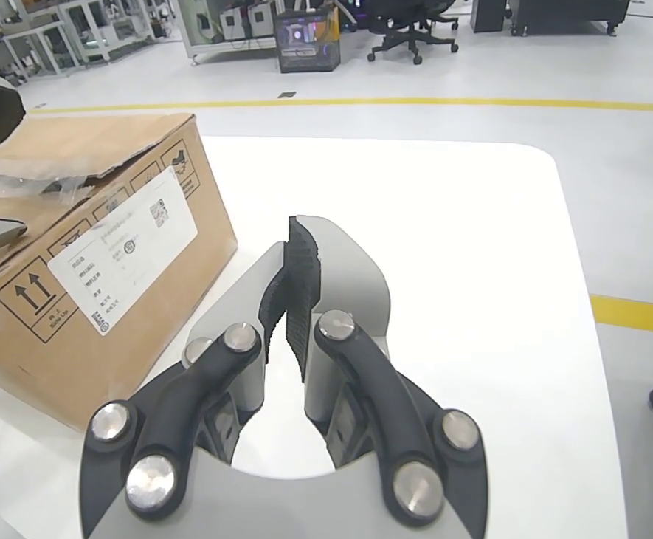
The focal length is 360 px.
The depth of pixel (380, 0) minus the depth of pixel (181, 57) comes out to -2.9 feet.
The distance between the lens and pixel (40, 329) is 0.7 feet.
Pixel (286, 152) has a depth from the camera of 1.9 feet.
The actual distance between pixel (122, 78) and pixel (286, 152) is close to 12.1 feet.
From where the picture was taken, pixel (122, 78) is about 10.5 feet away.
